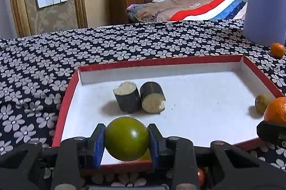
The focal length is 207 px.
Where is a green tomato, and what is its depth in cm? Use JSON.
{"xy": [126, 138], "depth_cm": 13.0}
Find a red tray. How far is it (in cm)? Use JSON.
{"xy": [68, 100], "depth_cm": 28.5}
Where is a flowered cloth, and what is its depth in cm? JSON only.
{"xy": [4, 83], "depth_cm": 39.8}
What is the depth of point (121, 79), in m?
0.363
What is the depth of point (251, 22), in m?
0.517
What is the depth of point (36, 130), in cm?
27.4
